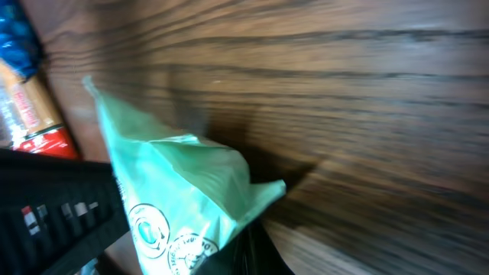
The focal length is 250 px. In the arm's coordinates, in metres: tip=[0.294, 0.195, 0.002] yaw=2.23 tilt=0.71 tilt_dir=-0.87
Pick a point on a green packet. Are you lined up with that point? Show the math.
Green packet: pixel (192, 201)
Where the gripper would land if lowered straight down: (261, 210)
Offset right in the image ≈ -0.001 m
Offset up in the image ≈ 0.025 m
Image right, in the arm's axes = (cos(yaw), sin(yaw)) = (cos(2.23), sin(2.23)) = (-0.612, 0.790)
Image up, in the arm's axes = (-sin(yaw), cos(yaw)) = (-0.790, -0.612)
Move = offset right × image right + offset up × image up = -0.001 × (-0.612, 0.790) + 0.025 × (-0.790, -0.612) = (-0.019, -0.016) m
Goal = tip + move = (0.294, 0.195) + (-0.019, -0.016) = (0.275, 0.179) m
Distance to move = √((-0.019)² + (-0.016)²) = 0.025 m
Lined up (within 0.02 m)? 0.025 ≥ 0.02, so no
